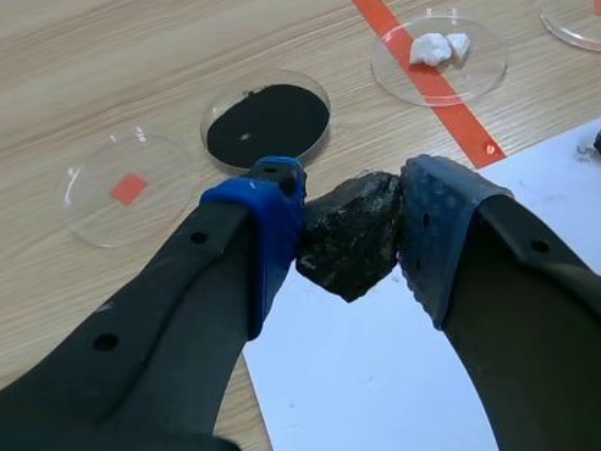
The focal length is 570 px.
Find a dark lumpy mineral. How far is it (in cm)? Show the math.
Pixel: (349, 251)
Opposite edges: (342, 297), (354, 177)
Span in the image = sqrt((354 - 342)**2 + (297 - 177)**2) = 121 px
Physical span ~ 3.0 cm
Depth = focal length * physical span / span in the image = 570 * 3.0 / 121 = 14.1 cm
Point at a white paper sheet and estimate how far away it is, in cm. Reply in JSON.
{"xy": [600, 254], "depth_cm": 29.3}
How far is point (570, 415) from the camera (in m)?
0.085
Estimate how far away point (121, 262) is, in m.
0.346
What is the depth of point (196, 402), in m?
0.095
